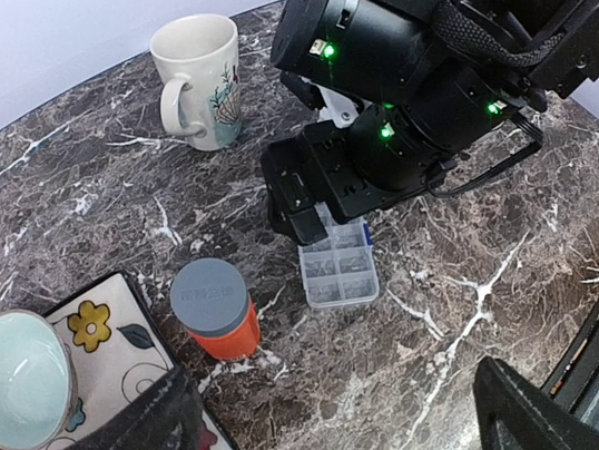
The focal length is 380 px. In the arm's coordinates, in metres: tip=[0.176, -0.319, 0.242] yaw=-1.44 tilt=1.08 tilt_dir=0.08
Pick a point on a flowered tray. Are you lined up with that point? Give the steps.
Flowered tray: at (106, 328)
Spot straight below the gripper: (314, 422)
Error right in the image ≈ -0.194 m
Error up in the image ≈ 0.064 m
Image right, in the arm's axes = (cos(yaw), sin(yaw)) = (cos(-1.44), sin(-1.44)) = (0.130, -0.991)
Image up, in the arm's axes = (-sin(yaw), cos(yaw)) = (0.991, 0.130)
Move = error right · image right + error up · image up = -0.194 · (0.130, -0.991) + 0.064 · (0.991, 0.130) = (0.038, 0.201) m
Target = tip + move = (0.176, -0.319) + (0.038, 0.201) = (0.214, -0.118) m
Length of the move = √(0.038² + 0.201²) = 0.205 m
Lined up (within 0.02 m)? 0.205 ≥ 0.02, so no
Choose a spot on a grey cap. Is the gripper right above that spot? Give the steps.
Grey cap: at (209, 293)
Spot straight below the gripper: (314, 422)
Error right in the image ≈ -0.071 m
Error up in the image ≈ 0.073 m
Image right, in the arm's axes = (cos(yaw), sin(yaw)) = (cos(-1.44), sin(-1.44)) = (0.130, -0.991)
Image up, in the arm's axes = (-sin(yaw), cos(yaw)) = (0.991, 0.130)
Move = error right · image right + error up · image up = -0.071 · (0.130, -0.991) + 0.073 · (0.991, 0.130) = (0.063, 0.080) m
Target = tip + move = (0.176, -0.319) + (0.063, 0.080) = (0.239, -0.239) m
Length of the move = √(0.063² + 0.080²) = 0.102 m
Lined up (within 0.02 m)? 0.102 ≥ 0.02, so no
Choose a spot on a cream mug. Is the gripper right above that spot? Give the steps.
Cream mug: at (202, 66)
Spot straight below the gripper: (314, 422)
Error right in the image ≈ -0.116 m
Error up in the image ≈ 0.279 m
Image right, in the arm's axes = (cos(yaw), sin(yaw)) = (cos(-1.44), sin(-1.44)) = (0.130, -0.991)
Image up, in the arm's axes = (-sin(yaw), cos(yaw)) = (0.991, 0.130)
Move = error right · image right + error up · image up = -0.116 · (0.130, -0.991) + 0.279 · (0.991, 0.130) = (0.261, 0.151) m
Target = tip + move = (0.176, -0.319) + (0.261, 0.151) = (0.437, -0.168) m
Length of the move = √(0.261² + 0.151²) = 0.302 m
Lined up (within 0.02 m)? 0.302 ≥ 0.02, so no
